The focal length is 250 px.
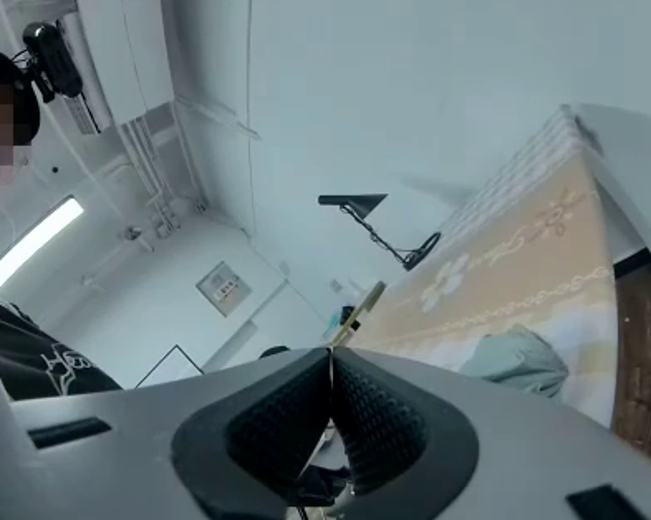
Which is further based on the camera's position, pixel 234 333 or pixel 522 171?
pixel 234 333

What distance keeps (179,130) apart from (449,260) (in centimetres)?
256.9

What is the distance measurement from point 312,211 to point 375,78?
1.11 metres

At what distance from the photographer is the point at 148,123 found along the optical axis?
1.87 m

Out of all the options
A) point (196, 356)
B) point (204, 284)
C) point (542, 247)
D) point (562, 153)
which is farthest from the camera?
point (204, 284)

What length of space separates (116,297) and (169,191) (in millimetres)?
1458

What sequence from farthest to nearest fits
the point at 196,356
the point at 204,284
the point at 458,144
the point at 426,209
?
the point at 204,284
the point at 196,356
the point at 426,209
the point at 458,144

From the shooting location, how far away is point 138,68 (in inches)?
45.96

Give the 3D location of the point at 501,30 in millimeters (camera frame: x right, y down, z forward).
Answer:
(525, -662, 457)

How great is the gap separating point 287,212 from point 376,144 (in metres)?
1.19

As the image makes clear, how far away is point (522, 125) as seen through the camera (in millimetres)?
623

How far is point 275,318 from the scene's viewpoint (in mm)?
3000

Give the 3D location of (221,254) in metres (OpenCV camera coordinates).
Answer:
(-1.333, -0.055, 3.087)

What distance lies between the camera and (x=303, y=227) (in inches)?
83.40

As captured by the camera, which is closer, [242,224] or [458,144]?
[458,144]

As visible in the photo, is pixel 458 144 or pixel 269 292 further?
pixel 269 292

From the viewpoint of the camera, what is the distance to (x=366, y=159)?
1191 mm

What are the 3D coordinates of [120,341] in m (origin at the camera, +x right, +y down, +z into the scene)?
(-2.365, 1.015, 2.435)

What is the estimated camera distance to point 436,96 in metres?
0.75

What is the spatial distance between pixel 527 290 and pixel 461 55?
79.0 centimetres

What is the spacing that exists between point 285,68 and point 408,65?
2.170 feet

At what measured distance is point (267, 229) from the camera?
261.7 cm

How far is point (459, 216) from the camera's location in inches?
34.71
